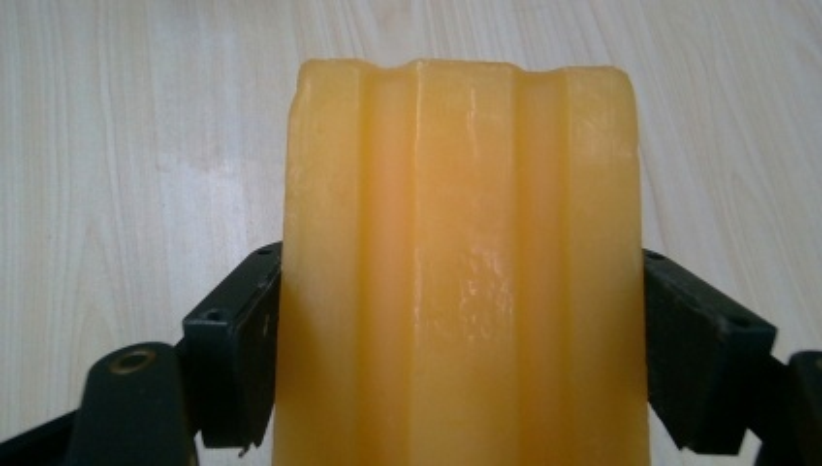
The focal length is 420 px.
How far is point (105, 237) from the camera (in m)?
0.219
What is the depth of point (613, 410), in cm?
7.3
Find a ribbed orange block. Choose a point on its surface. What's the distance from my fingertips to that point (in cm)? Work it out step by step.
Where the fingertips would meet: at (443, 257), depth ≈ 11.2 cm
Ribbed orange block: at (462, 263), depth ≈ 7.5 cm
Ahead = object depth - fingertip depth = 7.5 - 11.2 = -3.7 cm
Right of the fingertips ≈ 0.0 cm
Down from the fingertips ≈ -0.1 cm
Straight-line distance = √(ahead² + right² + down²) = √((-3.7)² + 0.0² + (-0.1)²) = 3.7 cm
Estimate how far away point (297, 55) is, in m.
0.245
